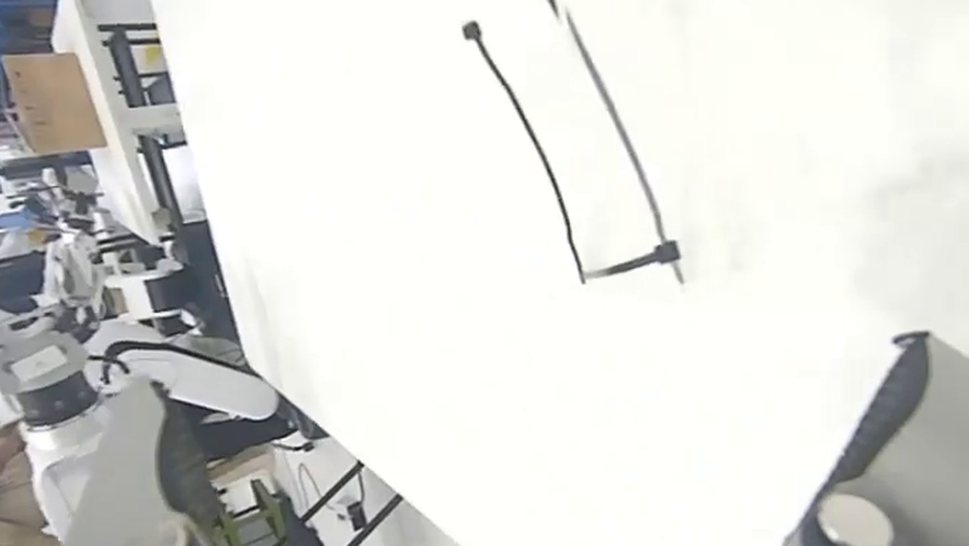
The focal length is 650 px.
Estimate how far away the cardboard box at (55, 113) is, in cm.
150.4
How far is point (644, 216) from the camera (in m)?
0.21
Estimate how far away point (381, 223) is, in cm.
37.8
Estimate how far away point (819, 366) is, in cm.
18.0
